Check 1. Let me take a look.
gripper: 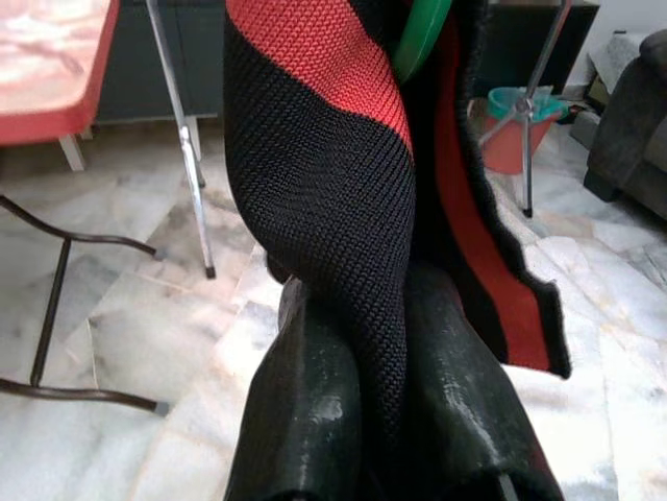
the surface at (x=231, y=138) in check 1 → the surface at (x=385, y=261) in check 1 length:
3cm.
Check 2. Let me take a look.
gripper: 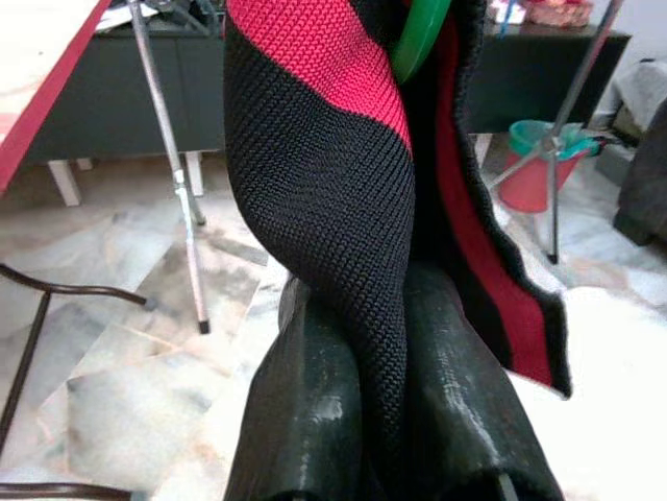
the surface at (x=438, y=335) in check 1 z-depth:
6cm.
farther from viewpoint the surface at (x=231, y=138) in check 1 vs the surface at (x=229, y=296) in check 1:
The surface at (x=229, y=296) in check 1.
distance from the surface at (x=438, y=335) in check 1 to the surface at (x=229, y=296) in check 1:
99cm.
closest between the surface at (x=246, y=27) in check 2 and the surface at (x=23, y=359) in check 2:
The surface at (x=246, y=27) in check 2.
